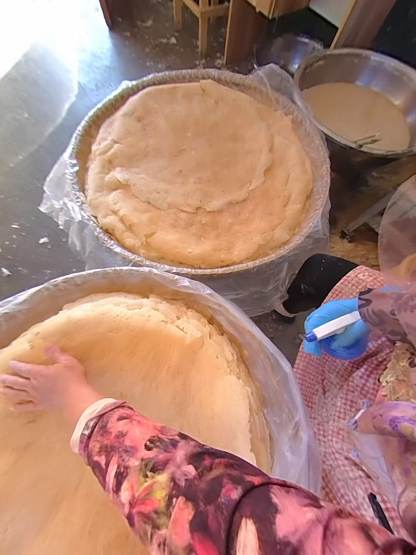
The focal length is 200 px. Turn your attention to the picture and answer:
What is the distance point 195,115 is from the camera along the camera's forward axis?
71.5cm

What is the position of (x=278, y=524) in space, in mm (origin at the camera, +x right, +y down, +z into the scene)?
(48, 168, 137)

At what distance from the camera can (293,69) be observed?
126.5cm

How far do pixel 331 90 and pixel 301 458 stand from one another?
51.15 inches

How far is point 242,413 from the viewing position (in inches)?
13.62

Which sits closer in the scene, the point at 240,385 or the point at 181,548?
the point at 181,548

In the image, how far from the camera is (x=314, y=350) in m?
0.347

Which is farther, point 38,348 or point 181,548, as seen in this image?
point 38,348

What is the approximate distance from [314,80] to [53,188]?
1.087m

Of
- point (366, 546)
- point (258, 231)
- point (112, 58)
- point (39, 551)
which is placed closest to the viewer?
point (366, 546)

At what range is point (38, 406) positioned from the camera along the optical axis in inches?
13.35

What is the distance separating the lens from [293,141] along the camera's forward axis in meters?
0.673

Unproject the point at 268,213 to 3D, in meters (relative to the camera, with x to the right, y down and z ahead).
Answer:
(0.178, -0.189, 0.588)

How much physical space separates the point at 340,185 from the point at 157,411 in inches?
53.67

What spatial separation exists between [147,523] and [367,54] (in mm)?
1465

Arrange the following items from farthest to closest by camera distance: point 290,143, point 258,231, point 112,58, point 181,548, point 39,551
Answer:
1. point 112,58
2. point 290,143
3. point 258,231
4. point 39,551
5. point 181,548

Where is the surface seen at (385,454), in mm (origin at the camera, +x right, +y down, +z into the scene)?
(190, 190, 215)

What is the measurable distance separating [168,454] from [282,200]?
63.6cm

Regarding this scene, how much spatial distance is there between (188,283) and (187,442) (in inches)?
9.91

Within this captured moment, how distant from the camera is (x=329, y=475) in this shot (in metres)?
0.393

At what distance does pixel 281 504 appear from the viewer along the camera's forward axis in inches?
5.82

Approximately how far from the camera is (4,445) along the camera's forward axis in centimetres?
34.3

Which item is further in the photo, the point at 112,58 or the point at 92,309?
the point at 112,58
